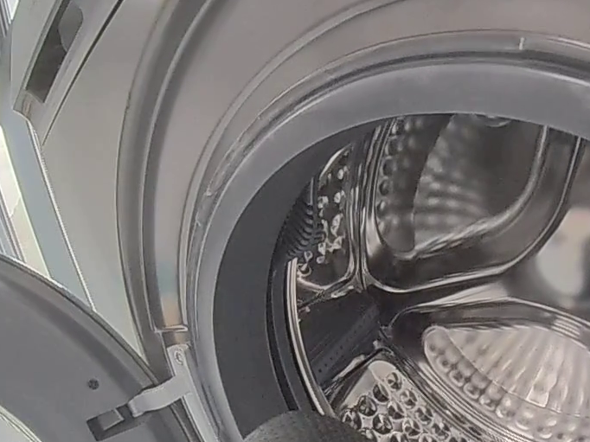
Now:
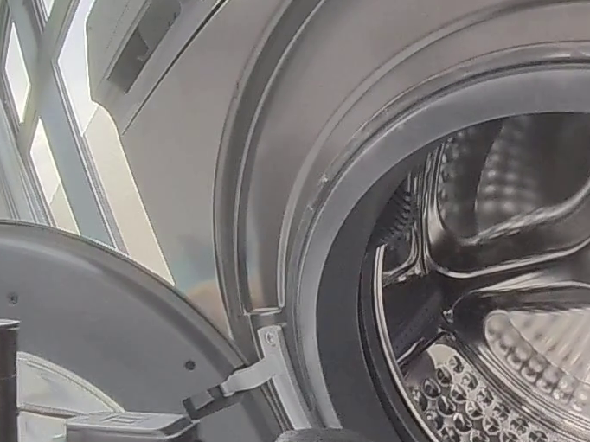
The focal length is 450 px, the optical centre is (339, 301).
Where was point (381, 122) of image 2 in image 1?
[260, 128]
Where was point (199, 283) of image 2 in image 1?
[111, 299]
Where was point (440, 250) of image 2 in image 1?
[378, 264]
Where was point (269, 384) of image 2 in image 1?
[180, 403]
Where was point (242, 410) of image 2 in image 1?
[149, 431]
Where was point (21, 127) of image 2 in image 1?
out of view
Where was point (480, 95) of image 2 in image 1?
[352, 95]
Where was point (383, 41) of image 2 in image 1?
[262, 41]
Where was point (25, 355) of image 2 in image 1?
out of view
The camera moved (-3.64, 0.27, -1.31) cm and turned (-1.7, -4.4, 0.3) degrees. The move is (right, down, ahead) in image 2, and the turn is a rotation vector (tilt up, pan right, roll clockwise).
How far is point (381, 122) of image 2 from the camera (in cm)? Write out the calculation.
Match in image 1: (260, 128)
Lens distortion: too large to triangulate
Depth ≈ 18.4 cm
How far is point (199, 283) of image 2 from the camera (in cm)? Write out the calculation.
Match in image 1: (111, 299)
Lens distortion: too large to triangulate
Depth ≈ 34.7 cm
